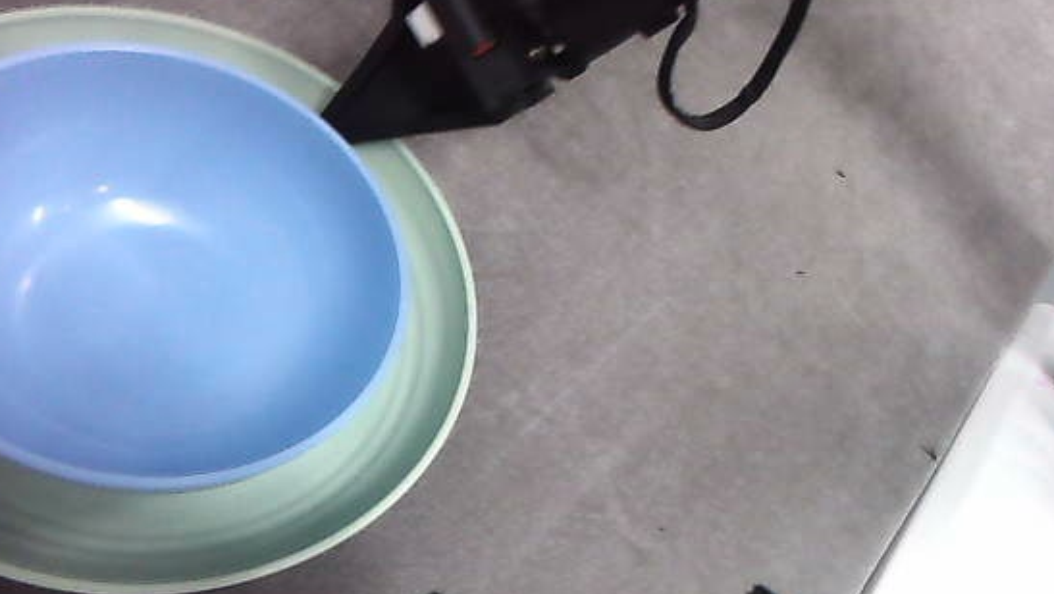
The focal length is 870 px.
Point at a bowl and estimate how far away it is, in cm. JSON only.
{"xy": [164, 261], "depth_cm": 28.4}
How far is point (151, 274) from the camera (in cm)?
28.2
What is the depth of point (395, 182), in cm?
32.6
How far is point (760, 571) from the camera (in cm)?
35.1
